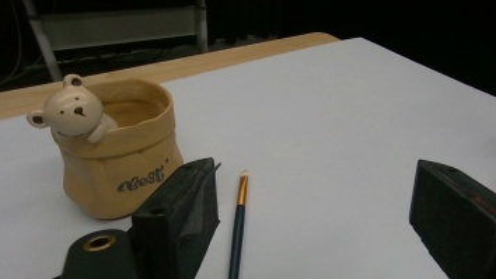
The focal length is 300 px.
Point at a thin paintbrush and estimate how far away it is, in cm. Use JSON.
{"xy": [240, 212], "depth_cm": 23.8}
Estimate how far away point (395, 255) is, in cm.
23.4
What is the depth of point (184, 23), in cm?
167.1
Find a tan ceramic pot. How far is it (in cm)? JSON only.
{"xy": [118, 168], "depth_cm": 19.9}
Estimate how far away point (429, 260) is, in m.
0.235
